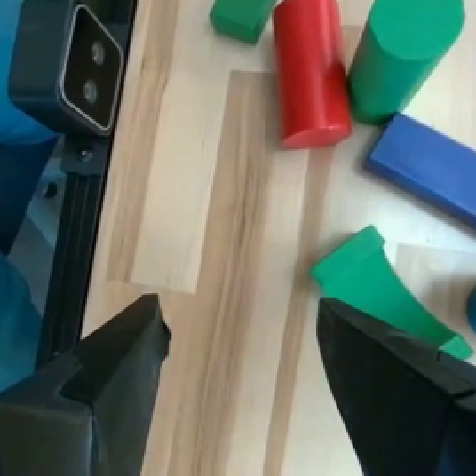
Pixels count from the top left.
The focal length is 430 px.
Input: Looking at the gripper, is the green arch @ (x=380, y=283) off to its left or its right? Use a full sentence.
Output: For alignment with the green arch @ (x=380, y=283), the direction of travel is right.
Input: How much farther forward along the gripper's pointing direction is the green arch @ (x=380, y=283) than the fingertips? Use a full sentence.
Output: Along the gripper's pointing direction, the green arch @ (x=380, y=283) lies ahead of the fingertips by 65 mm.
